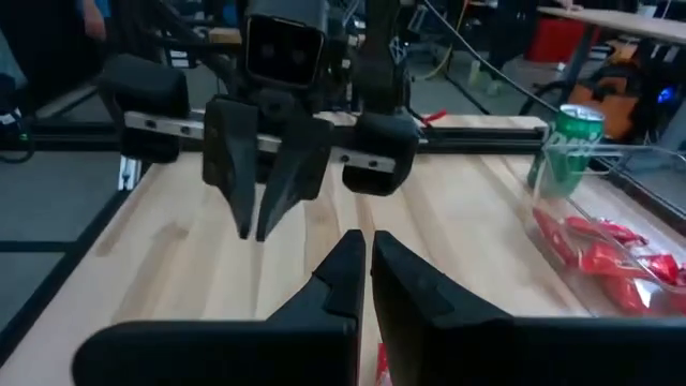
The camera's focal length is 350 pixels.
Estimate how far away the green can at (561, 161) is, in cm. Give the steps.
Actual span ≈ 13.0 cm
Opposite edges: (545, 195), (588, 107)
Apparent span = √((588 − 545)² + (195 − 107)²) = 98 px
Distance = focal length × actual span / apparent span = 350 × 13.0 / 98 = 46.4 cm
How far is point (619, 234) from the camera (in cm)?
40.7
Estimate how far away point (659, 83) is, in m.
2.587
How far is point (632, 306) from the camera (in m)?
0.332
